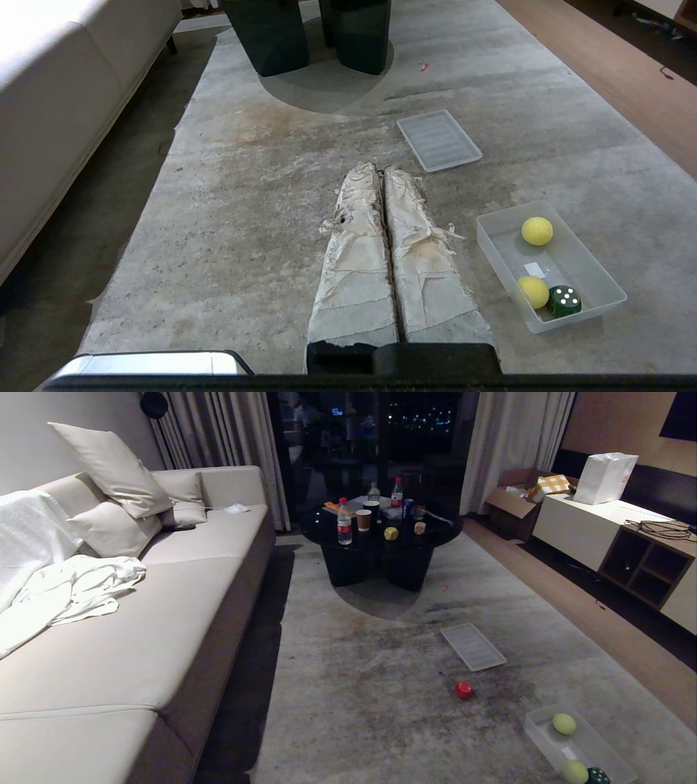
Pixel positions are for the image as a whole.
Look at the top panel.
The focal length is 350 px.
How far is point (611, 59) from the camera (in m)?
1.342
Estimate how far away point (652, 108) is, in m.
1.122
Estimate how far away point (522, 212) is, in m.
0.866
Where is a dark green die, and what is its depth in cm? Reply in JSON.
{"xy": [564, 300], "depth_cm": 67.3}
